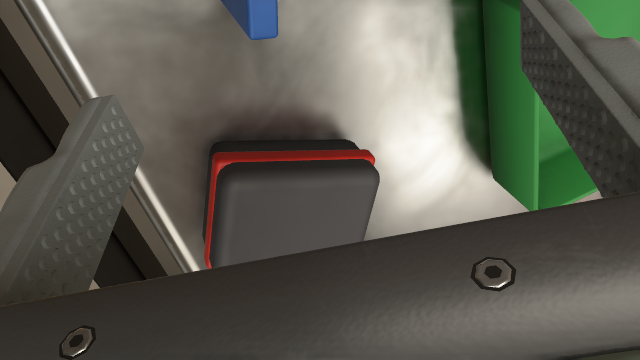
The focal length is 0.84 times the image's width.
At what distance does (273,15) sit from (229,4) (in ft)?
0.115

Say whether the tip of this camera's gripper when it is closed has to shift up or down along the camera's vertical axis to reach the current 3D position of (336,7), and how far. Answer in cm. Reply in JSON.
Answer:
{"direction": "up", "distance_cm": 6.2}

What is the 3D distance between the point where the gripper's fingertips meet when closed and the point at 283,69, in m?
0.143

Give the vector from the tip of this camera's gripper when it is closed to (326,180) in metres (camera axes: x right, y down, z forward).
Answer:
(0.005, 0.028, 0.133)

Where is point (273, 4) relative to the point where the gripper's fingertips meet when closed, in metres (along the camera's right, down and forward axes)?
(-0.016, -0.038, 0.052)

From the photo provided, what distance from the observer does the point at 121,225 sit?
40.56 inches

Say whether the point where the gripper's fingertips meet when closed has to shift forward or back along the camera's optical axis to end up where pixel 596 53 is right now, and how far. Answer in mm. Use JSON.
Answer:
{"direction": "back", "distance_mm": 42}

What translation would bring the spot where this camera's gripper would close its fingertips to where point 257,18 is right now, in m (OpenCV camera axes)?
(-0.022, -0.033, 0.053)

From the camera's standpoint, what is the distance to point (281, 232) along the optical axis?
0.290 metres

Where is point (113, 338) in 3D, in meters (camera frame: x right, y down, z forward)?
(-0.025, 0.019, 0.066)

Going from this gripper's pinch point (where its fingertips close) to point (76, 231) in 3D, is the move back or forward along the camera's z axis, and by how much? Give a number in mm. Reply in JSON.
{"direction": "back", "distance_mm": 28}

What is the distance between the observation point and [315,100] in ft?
1.003

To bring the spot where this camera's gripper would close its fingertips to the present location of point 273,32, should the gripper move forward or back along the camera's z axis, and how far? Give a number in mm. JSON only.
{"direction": "forward", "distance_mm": 58}

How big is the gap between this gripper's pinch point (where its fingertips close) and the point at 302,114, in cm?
15.8

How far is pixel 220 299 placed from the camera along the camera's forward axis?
0.217ft

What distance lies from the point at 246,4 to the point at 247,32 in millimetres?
11

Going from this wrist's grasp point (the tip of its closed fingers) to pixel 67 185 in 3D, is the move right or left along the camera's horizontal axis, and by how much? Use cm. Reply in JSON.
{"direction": "left", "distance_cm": 5.6}

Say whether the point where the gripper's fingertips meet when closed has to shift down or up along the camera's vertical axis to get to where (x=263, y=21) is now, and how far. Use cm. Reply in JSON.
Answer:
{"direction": "up", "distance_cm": 3.2}

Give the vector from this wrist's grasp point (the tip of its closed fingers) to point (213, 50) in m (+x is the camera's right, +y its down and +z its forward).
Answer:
(-0.052, -0.037, 0.119)
